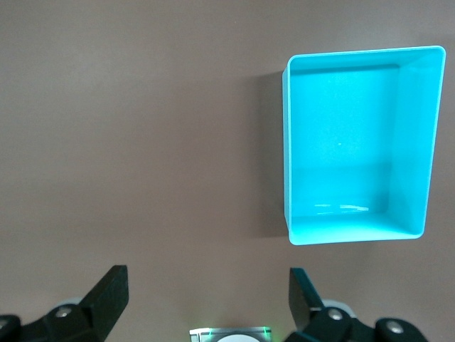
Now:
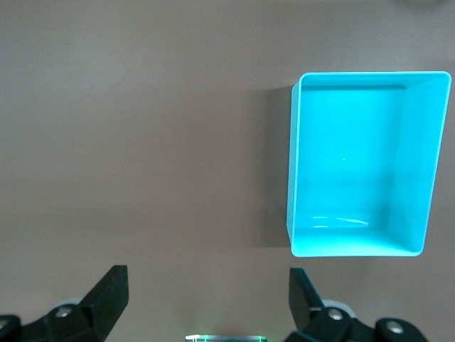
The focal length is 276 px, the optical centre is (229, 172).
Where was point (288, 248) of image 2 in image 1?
[286, 237]
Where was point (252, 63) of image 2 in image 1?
[239, 49]
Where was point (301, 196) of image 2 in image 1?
[297, 184]
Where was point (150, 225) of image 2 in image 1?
[146, 221]
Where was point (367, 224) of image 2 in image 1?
[367, 209]
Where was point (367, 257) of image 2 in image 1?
[368, 242]
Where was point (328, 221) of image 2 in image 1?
[326, 208]
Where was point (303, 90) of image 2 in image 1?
[293, 74]
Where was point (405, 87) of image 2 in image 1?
[399, 65]
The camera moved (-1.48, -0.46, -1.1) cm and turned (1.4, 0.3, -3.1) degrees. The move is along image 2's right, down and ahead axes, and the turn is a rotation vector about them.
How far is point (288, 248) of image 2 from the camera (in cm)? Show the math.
Same point in image 1: (286, 237)
Lens distortion: small
Corrected for the turn = (286, 237) rotated by (-1.4, -0.3, 3.1) degrees = (281, 247)
Shift in x = 281 - 288 = -7 px, too small to triangulate
Depth by eye ≈ 61.1 cm
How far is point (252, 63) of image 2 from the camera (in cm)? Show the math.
Same point in image 1: (239, 49)
Lens distortion: small
Corrected for the turn = (239, 49) rotated by (-1.4, -0.3, 3.1) degrees = (244, 58)
Shift in x = 244 - 252 = -8 px, too small to triangulate
Depth by eye ≈ 52.3 cm
